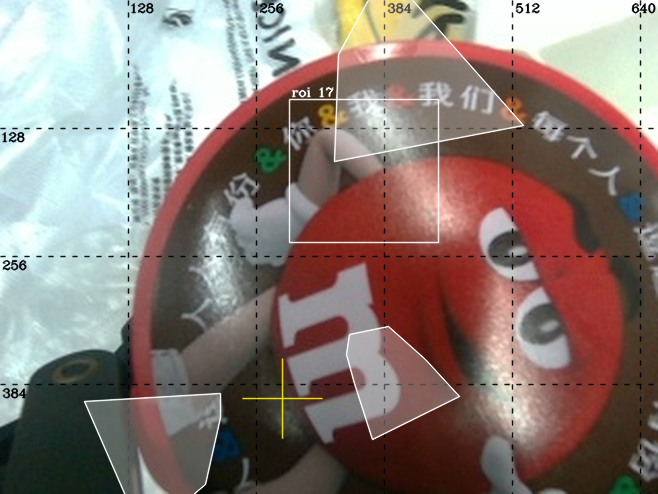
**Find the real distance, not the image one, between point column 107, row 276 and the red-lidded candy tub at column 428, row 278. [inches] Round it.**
About 6 inches apart.

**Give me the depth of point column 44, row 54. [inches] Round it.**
The camera is 6 inches from point column 44, row 54.

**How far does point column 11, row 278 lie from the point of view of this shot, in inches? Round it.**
Roughly 6 inches from the viewpoint.

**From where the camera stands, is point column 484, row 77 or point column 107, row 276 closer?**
That's point column 484, row 77.

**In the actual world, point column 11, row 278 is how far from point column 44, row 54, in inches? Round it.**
Around 3 inches.

